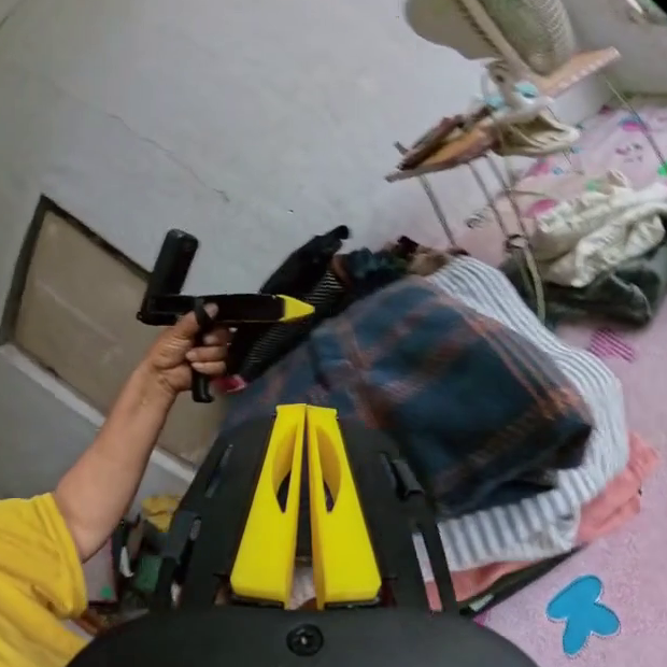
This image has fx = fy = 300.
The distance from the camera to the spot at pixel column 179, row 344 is 11.9in.
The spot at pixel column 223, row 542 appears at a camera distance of 2.2in.
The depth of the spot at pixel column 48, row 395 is 41.3in.
